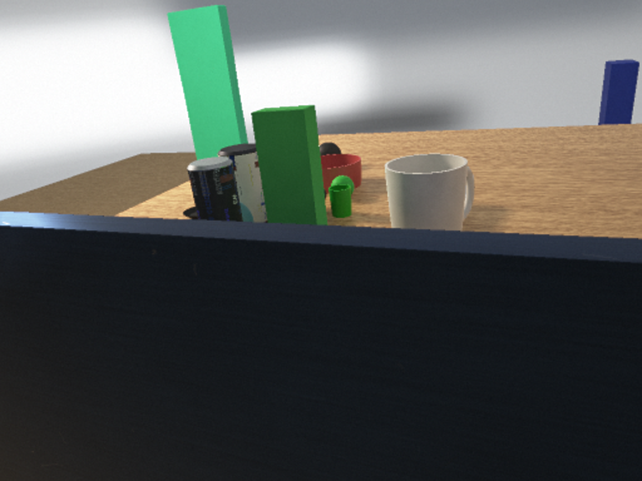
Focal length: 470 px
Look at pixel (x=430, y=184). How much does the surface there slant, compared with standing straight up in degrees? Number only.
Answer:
2
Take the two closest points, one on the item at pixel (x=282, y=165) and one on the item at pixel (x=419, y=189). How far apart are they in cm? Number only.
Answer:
7
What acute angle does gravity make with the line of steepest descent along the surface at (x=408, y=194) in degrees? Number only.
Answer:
3
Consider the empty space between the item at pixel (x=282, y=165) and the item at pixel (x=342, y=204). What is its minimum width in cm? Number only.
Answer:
16
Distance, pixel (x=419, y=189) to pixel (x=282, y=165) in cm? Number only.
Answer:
15
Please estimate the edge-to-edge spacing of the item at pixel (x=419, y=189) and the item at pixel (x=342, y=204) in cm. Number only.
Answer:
14
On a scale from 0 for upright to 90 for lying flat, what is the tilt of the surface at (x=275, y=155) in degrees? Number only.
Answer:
0
